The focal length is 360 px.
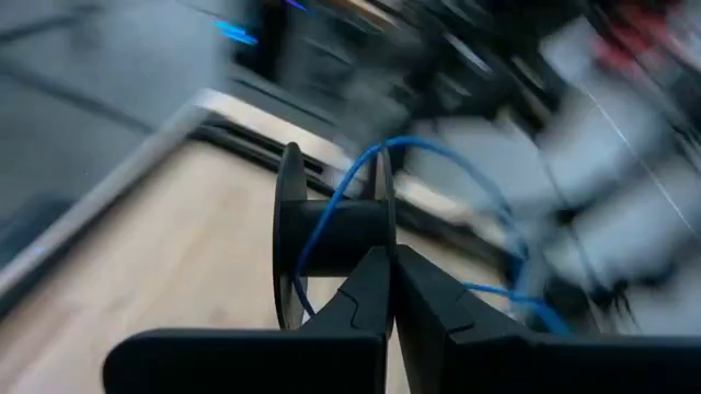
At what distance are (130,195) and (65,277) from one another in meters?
0.155

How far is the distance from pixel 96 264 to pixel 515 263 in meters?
0.763

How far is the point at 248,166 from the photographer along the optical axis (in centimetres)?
69.8

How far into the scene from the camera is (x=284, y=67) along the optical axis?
2212 millimetres

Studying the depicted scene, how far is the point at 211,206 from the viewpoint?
0.603 meters

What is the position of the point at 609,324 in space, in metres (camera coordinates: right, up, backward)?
(0.583, -0.283, -0.796)

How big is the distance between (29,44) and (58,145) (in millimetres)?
729

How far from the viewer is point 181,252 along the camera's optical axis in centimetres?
52.6

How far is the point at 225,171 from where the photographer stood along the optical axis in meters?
0.668

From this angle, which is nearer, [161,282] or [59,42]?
[161,282]

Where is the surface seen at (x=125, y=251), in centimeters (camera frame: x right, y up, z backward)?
(-32.0, -7.2, -49.5)

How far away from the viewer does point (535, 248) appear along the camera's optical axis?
2.406 feet

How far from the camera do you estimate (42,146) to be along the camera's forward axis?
1388 millimetres

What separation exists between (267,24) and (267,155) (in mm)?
1732

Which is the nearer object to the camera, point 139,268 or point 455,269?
point 139,268

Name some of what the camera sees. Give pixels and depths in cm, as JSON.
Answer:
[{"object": "black spool", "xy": [334, 234], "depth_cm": 12.1}]

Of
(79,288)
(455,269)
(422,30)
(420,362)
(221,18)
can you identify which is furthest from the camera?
(221,18)

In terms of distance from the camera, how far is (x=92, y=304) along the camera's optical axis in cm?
43.5
